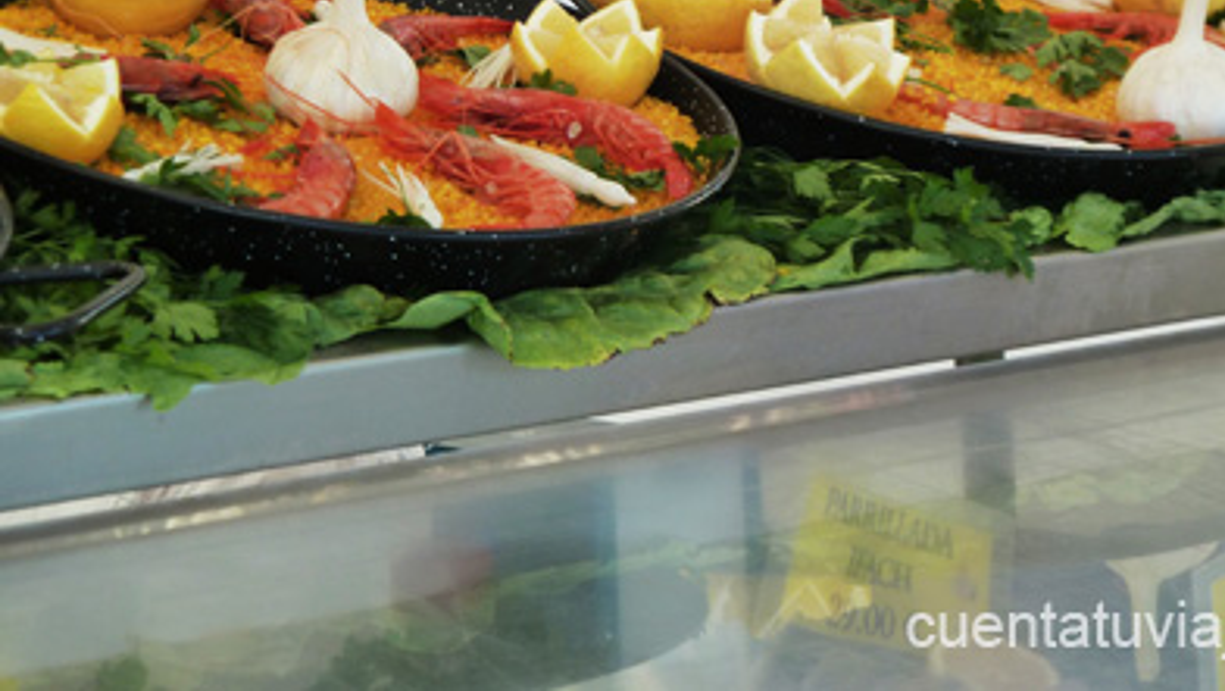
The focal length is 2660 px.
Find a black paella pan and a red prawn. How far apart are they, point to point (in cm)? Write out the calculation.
Black paella pan: pixel (973, 151), depth ≈ 114.9 cm
Red prawn: pixel (1054, 123), depth ≈ 117.9 cm
Difference across the image ≈ 4.1 cm
Depth difference = 117.9 − 114.9 = 3.0 cm
Straight-line distance = √(difference across the image² + depth difference²) = √(4.1² + 3.0²) = 5.1 cm
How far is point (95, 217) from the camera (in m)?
1.018
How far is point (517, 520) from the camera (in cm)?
94.8
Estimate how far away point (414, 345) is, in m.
0.985
